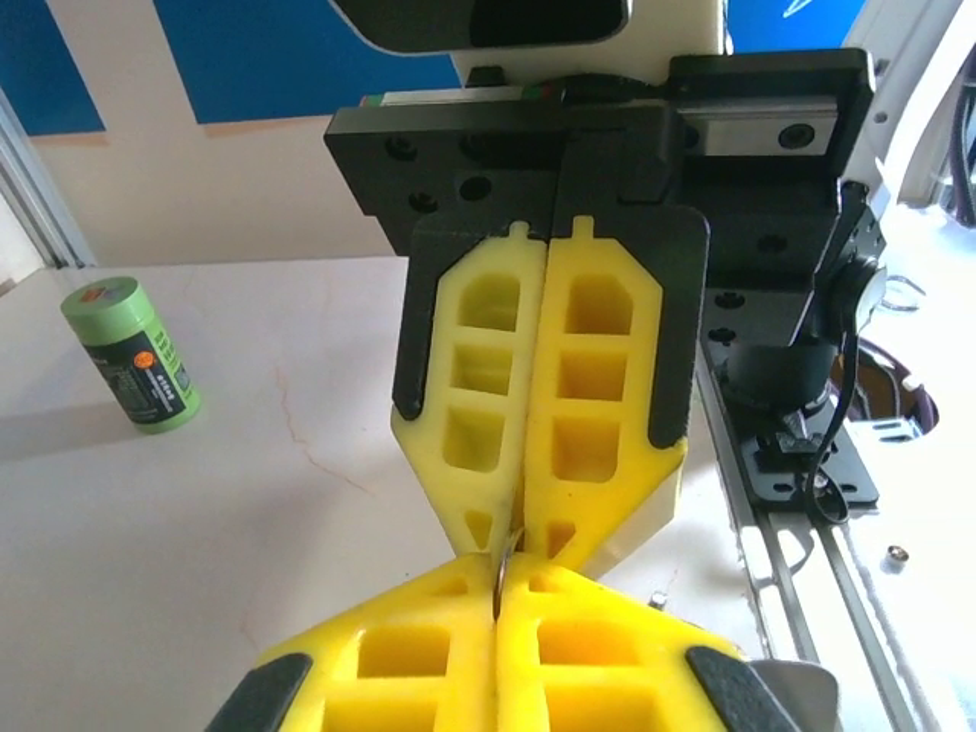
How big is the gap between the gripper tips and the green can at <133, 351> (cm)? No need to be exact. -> 39 cm
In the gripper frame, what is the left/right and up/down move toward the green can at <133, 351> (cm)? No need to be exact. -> 24 cm to the left / 9 cm down
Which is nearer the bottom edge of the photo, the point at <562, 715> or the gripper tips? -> the point at <562, 715>
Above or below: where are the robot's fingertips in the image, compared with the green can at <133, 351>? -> below
